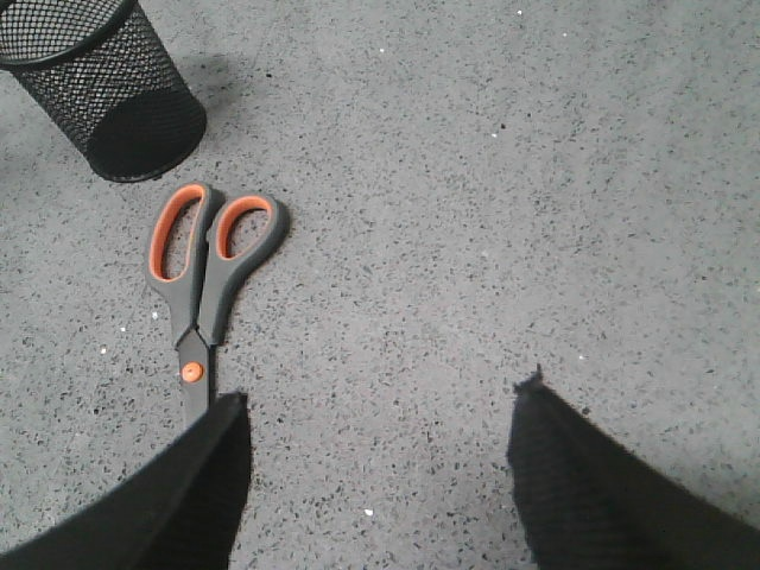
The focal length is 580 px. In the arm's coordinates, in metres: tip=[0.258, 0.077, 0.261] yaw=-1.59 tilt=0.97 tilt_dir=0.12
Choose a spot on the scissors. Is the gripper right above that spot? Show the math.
Scissors: pixel (198, 296)
Where the gripper would land: (459, 549)
Error right in the picture ≈ -0.124 m
Error up in the picture ≈ 0.127 m
Picture right, in the arm's axes = (cos(yaw), sin(yaw)) = (cos(-1.59), sin(-1.59)) = (-0.019, -1.000)
Picture up, in the arm's axes = (-sin(yaw), cos(yaw)) = (1.000, -0.019)
Move = error right * picture right + error up * picture up = -0.124 * (-0.019, -1.000) + 0.127 * (1.000, -0.019) = (0.129, 0.122) m
Goal = tip + move = (0.258, 0.077) + (0.129, 0.122) = (0.387, 0.199) m
Length of the move = sqrt(0.129^2 + 0.122^2) = 0.178 m
Lined up (within 0.02 m)? 0.178 >= 0.02, so no
